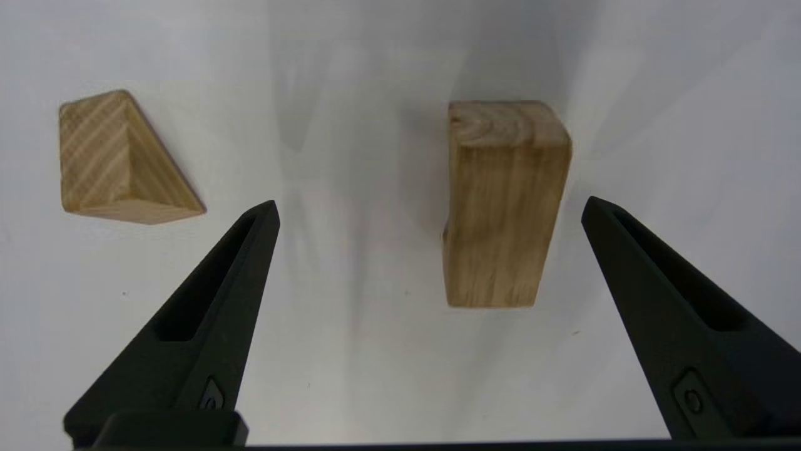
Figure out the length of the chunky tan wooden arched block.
approx. 6.6 centimetres
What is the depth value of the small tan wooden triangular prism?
approx. 12.1 centimetres
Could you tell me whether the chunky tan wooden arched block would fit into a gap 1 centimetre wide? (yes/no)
no
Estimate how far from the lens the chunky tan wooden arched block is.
approx. 10.8 centimetres
